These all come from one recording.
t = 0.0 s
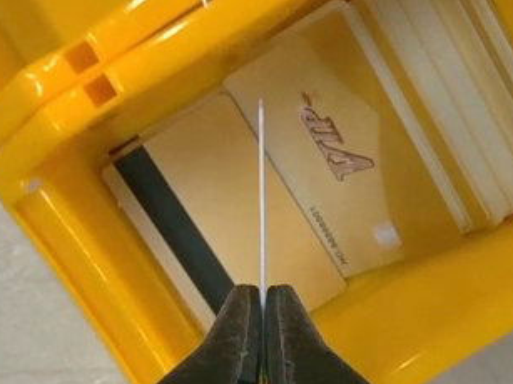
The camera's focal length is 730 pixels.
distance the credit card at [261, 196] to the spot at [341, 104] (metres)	0.043
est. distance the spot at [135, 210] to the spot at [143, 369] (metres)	0.059
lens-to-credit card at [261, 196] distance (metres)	0.262
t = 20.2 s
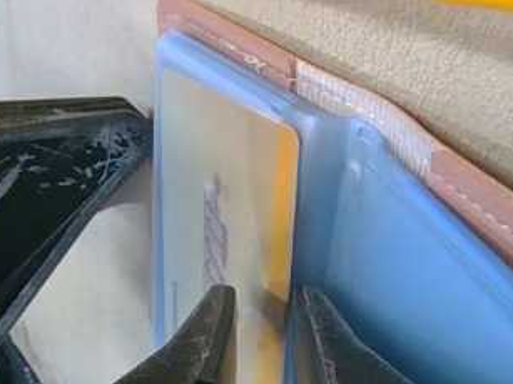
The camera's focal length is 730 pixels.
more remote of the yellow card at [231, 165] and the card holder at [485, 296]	yellow card
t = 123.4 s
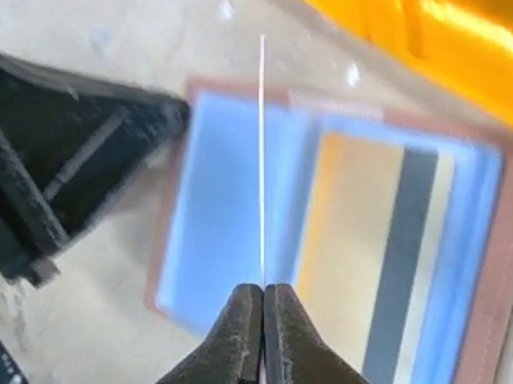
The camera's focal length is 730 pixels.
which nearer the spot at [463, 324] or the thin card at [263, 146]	spot at [463, 324]
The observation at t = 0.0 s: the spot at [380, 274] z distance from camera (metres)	0.264
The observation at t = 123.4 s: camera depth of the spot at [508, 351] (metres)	0.219
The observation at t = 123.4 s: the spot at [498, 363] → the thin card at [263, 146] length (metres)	0.121
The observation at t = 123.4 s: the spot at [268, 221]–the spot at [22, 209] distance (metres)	0.090
